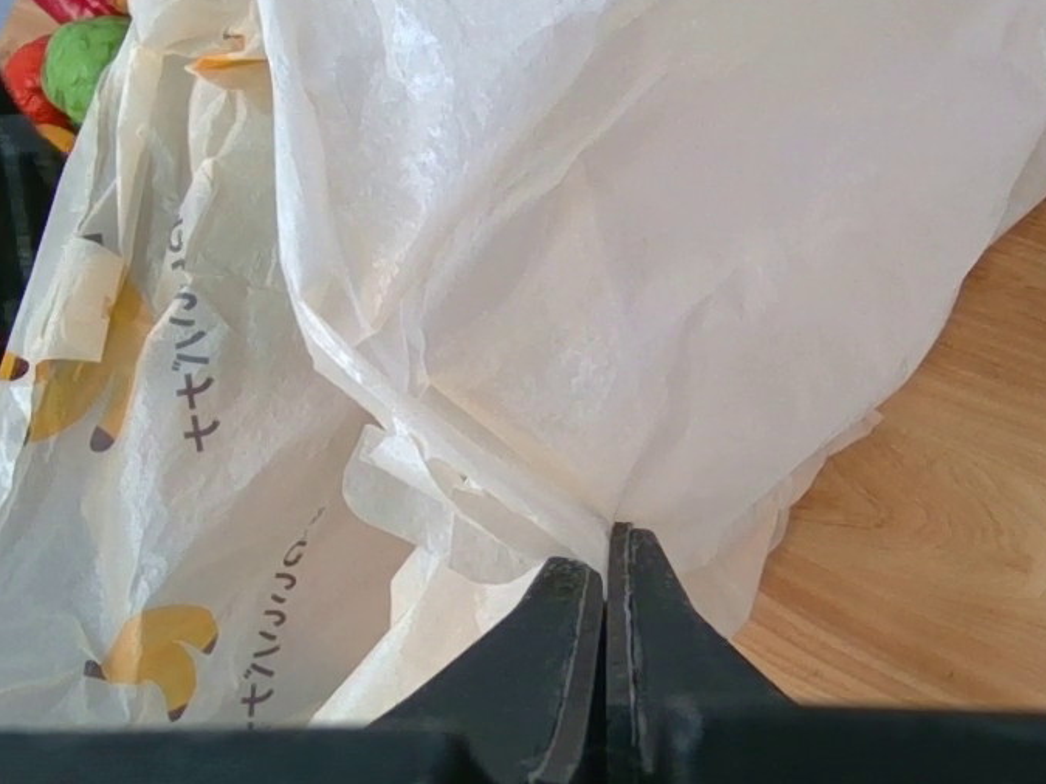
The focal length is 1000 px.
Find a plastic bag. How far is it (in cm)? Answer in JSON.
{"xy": [552, 171], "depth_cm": 13.0}
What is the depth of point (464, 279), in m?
0.130
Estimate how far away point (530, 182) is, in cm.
13.0
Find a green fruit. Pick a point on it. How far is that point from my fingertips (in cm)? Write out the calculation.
Where the fingertips would meet: pixel (600, 549), depth ≈ 14.9 cm
Green fruit: pixel (84, 44), depth ≈ 48.2 cm
Ahead = object depth - fingertip depth = 48.2 - 14.9 = 33.3 cm
Right of the fingertips ≈ -25.3 cm
Down from the fingertips ≈ -20.7 cm
Total distance = sqrt(ahead^2 + right^2 + down^2) = sqrt(33.3^2 + (-25.3)^2 + (-20.7)^2) = 46.7 cm
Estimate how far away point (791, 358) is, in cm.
14.4
